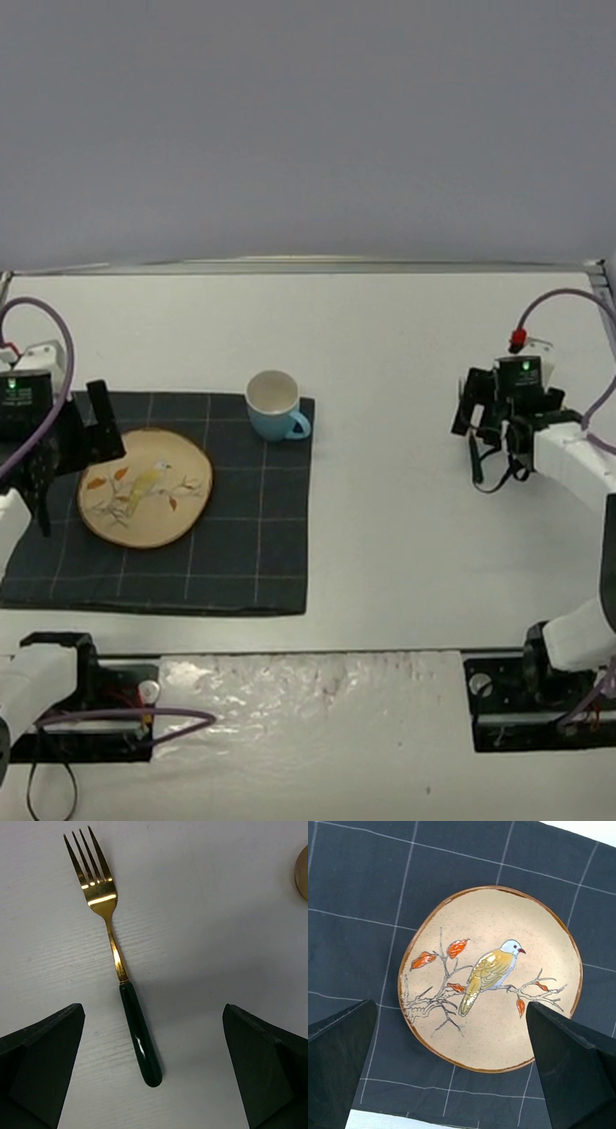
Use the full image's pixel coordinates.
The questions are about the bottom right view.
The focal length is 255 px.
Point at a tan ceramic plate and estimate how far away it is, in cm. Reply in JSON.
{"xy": [489, 979], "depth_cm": 28.6}
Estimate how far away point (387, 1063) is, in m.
0.288
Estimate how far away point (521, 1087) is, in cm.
30.8
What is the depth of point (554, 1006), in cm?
29.3
